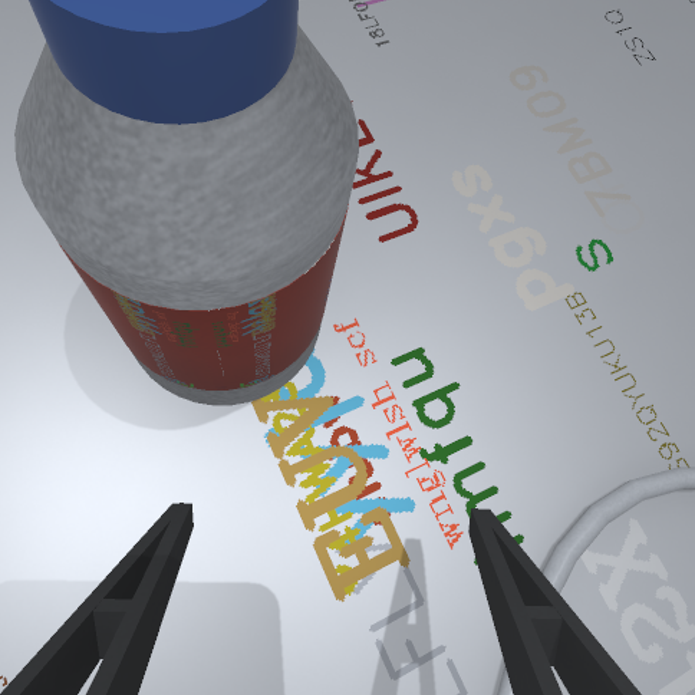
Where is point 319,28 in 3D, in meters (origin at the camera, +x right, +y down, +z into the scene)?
(-0.009, -0.106, 0.198)

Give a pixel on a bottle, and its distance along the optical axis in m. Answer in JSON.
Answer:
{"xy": [188, 150], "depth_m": 0.072}

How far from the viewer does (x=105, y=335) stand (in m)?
0.155

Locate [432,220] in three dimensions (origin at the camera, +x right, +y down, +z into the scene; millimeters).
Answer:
(26, -38, 178)

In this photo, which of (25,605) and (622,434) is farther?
(622,434)

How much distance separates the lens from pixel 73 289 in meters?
0.158

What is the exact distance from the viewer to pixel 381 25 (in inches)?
7.93

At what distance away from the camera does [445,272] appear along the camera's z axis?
17.3 centimetres

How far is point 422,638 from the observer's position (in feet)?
0.461

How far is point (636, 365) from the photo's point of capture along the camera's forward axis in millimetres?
171

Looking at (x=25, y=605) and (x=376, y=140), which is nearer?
(x=25, y=605)

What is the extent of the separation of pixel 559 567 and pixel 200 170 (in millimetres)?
123

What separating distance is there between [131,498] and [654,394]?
0.142 meters

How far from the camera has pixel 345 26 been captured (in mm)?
199

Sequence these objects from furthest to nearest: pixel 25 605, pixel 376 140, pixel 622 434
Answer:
pixel 376 140, pixel 622 434, pixel 25 605

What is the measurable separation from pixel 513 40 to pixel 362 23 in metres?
0.053

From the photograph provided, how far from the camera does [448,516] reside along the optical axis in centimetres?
15.0
